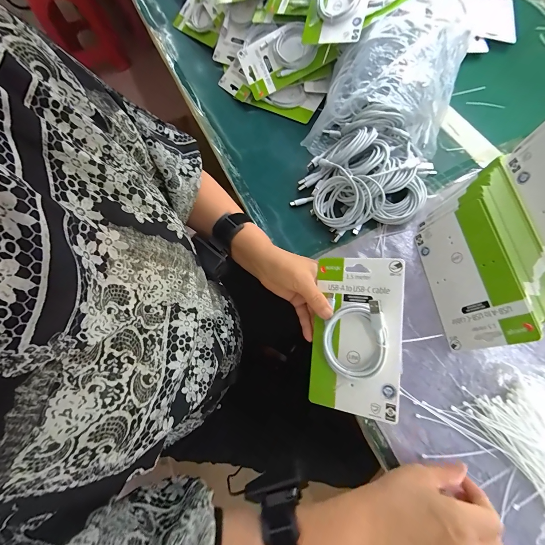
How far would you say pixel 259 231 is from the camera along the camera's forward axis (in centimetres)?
37.7

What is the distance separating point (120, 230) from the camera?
0.225m

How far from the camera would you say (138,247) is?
233 mm

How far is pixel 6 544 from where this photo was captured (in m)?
0.162

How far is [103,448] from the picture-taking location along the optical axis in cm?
19.0

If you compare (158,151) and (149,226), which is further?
(158,151)

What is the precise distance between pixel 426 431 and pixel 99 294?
15.28 inches

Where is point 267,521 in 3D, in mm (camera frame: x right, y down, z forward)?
(-5, 246, 265)

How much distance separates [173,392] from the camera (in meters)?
0.251

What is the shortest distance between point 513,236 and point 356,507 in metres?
0.348

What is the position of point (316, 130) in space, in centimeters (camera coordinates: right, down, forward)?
(8.1, -25.9, 49.2)

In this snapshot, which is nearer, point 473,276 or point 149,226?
point 149,226

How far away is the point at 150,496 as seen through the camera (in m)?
0.288

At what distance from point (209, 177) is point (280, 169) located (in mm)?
148

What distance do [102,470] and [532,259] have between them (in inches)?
18.18

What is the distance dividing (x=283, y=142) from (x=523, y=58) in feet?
2.098

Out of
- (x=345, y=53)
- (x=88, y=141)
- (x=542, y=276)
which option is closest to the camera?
(x=88, y=141)

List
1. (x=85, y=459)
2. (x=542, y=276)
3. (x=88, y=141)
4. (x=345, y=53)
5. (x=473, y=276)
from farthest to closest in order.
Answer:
(x=345, y=53)
(x=473, y=276)
(x=542, y=276)
(x=88, y=141)
(x=85, y=459)

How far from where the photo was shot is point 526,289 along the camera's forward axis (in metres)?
0.297

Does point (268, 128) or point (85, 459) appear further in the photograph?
point (268, 128)

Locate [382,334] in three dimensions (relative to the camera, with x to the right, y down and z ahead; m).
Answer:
(0.120, 0.068, 0.293)

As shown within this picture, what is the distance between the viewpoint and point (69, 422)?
0.169 meters
